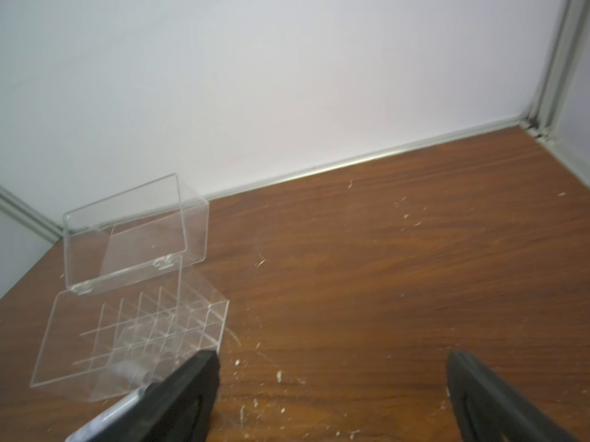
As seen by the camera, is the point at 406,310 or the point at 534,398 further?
the point at 406,310

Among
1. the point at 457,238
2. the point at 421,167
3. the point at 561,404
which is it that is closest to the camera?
the point at 561,404

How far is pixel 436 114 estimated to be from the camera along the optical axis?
0.42 meters

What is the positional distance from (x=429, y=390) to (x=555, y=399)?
9.4 cm

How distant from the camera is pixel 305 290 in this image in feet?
1.09

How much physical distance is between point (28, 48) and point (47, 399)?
0.51 meters

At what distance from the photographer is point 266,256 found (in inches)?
15.94

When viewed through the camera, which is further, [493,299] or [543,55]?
[543,55]

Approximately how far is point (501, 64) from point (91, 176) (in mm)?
863

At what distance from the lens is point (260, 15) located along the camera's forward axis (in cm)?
37.7

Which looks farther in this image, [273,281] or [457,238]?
[273,281]

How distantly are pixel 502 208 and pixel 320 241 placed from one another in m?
0.25

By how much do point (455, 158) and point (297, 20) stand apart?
12.99 inches

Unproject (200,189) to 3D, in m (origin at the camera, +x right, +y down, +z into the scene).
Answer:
(-0.222, -0.071, 0.620)

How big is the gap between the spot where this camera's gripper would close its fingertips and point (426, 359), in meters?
0.19

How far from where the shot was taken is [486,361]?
0.21 m

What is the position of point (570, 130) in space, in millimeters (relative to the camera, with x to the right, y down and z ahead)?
(433, -134, 343)

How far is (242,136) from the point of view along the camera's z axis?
1.694ft

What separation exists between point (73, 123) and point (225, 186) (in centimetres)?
30.9

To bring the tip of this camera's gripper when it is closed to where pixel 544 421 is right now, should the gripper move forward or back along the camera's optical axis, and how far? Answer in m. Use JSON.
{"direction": "back", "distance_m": 0.040}

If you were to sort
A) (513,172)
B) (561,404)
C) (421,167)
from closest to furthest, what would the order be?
(561,404) < (513,172) < (421,167)

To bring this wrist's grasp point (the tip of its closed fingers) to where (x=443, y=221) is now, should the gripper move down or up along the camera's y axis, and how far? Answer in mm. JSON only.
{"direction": "up", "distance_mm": 50}

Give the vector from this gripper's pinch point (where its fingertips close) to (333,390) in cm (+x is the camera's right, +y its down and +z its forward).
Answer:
(2.8, 10.7, 14.9)

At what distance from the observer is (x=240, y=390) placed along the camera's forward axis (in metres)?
0.28

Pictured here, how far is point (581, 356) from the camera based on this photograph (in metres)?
0.18

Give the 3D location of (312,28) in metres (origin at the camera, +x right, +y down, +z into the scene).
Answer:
(0.029, -0.274, 0.375)

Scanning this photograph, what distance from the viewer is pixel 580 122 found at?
32.4 cm
